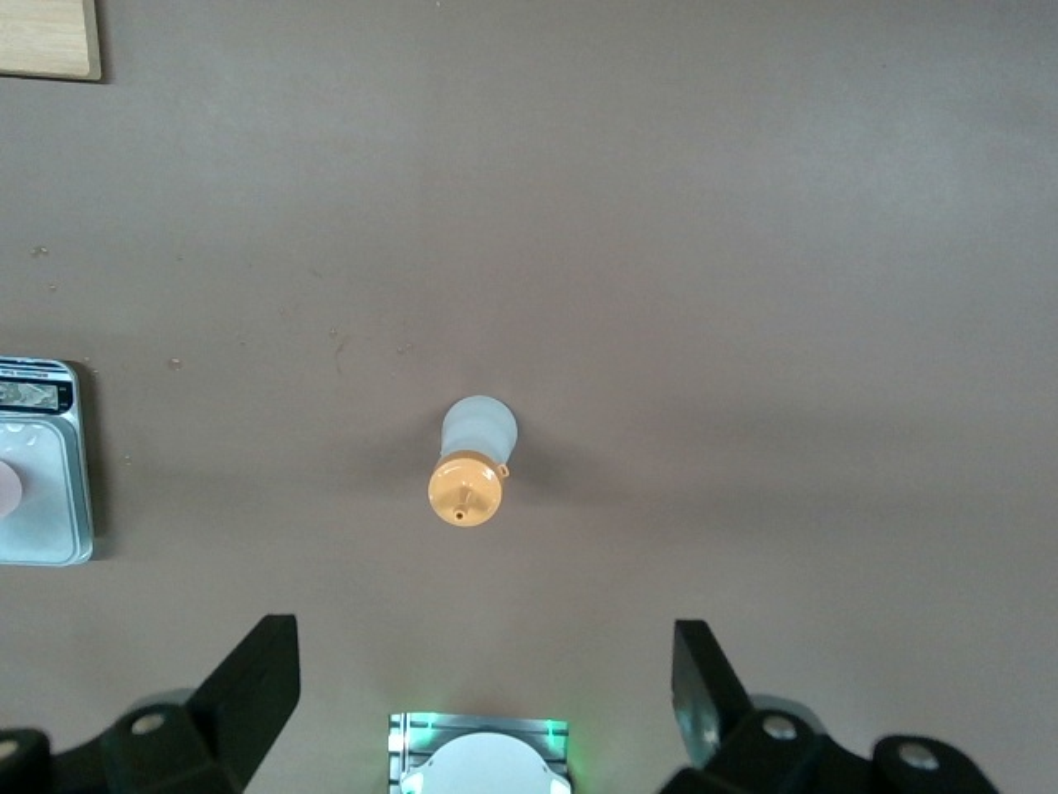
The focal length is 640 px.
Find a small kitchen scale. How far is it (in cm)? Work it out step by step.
Pixel: (45, 513)
Edge pixels: (46, 361), (46, 564)
Span in the image = 564 − 361 = 203 px
Real span ≈ 19.5 cm
Depth = focal length × real span / span in the image = 640 × 19.5 / 203 = 61.5 cm
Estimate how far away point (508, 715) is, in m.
0.697
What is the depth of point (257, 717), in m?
0.128
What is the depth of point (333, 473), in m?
0.625
